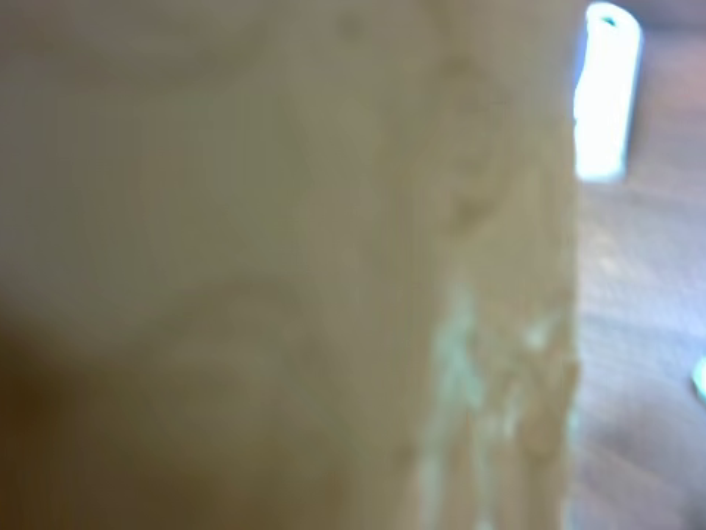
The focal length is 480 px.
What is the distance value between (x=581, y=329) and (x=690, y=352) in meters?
0.081

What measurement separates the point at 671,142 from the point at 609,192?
6.5cm

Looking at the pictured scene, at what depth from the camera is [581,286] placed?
422 millimetres

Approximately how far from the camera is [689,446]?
352mm

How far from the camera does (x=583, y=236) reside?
1.418ft

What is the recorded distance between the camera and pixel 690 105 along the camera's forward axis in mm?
409

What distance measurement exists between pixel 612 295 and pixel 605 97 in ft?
0.557

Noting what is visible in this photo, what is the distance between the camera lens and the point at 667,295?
0.384 meters

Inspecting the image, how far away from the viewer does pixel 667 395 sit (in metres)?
0.367

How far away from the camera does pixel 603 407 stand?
0.388 metres

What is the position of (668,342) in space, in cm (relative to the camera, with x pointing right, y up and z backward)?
(25.5, -6.2, -37.5)

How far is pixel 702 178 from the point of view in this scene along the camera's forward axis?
39.0cm

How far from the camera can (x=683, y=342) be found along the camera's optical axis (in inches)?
14.56

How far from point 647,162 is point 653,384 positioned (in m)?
0.194

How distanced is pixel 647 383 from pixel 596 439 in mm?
62

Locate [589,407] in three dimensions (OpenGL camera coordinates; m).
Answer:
(0.199, -0.120, -0.394)

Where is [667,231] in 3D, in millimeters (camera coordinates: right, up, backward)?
(267, 28, -395)

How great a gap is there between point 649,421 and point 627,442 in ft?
0.078
